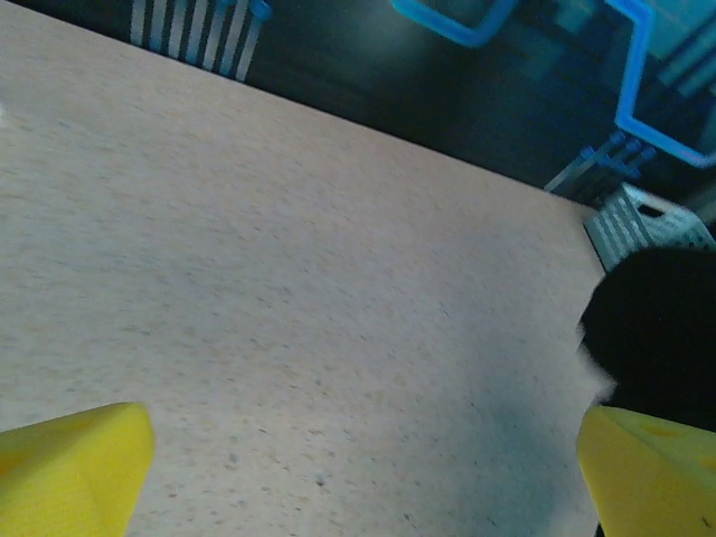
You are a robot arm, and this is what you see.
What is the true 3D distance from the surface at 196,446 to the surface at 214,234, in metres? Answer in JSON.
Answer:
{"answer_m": 0.173}
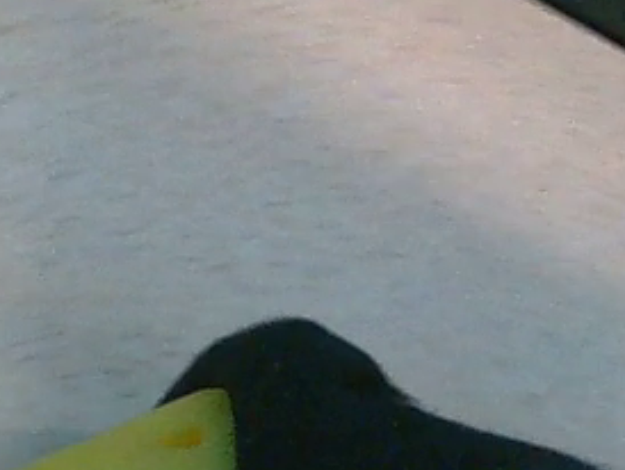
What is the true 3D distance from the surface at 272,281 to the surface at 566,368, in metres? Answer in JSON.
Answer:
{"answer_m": 0.158}
